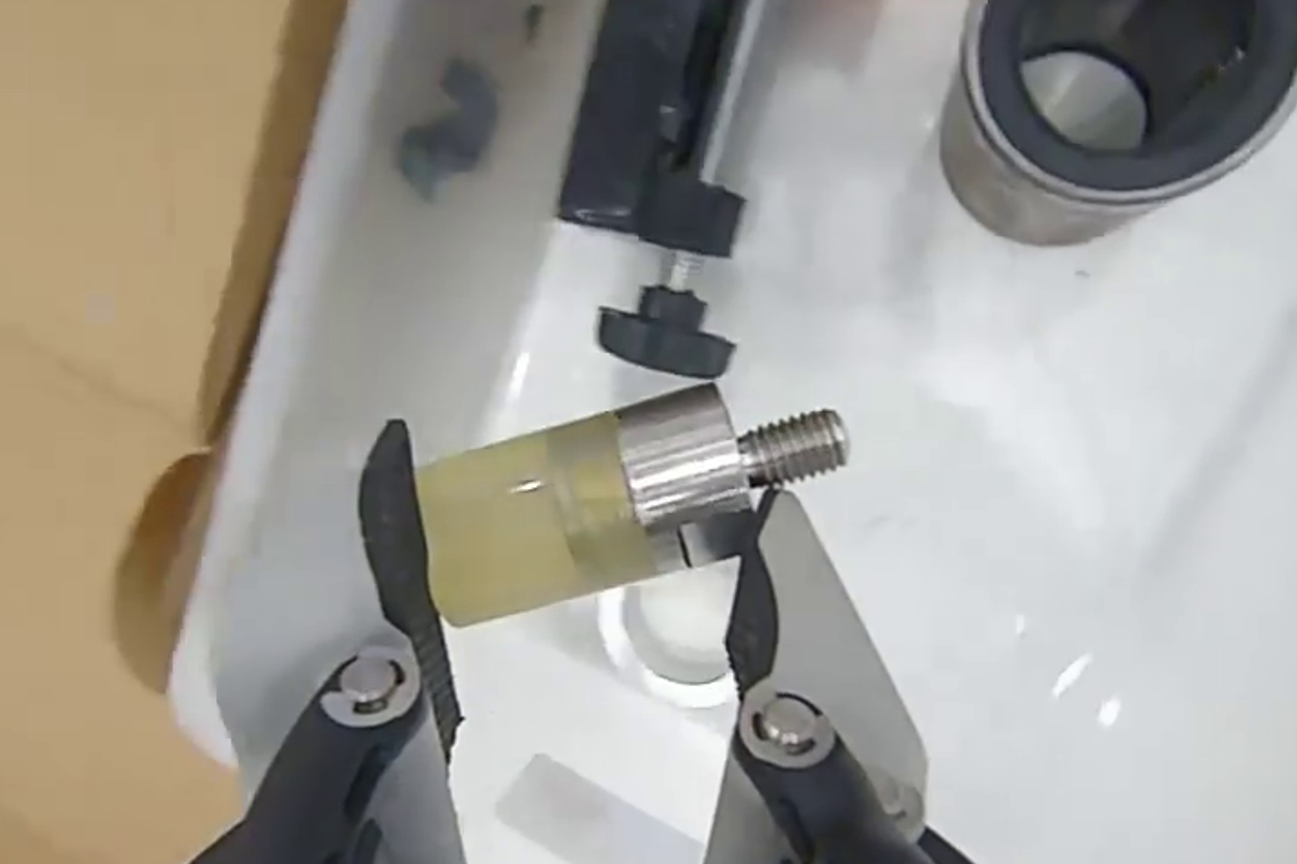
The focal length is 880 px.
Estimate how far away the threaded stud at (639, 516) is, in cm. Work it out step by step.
Real size ≈ 2.6 cm
Edge pixels: (611, 411), (656, 576)
Size in pixels = √((656 - 611)² + (576 - 411)²) = 171 px
Depth = focal length × real size / size in pixels = 880 × 2.6 / 171 = 13.4 cm
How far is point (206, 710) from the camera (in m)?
0.187
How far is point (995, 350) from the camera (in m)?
0.208
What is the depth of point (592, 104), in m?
0.166
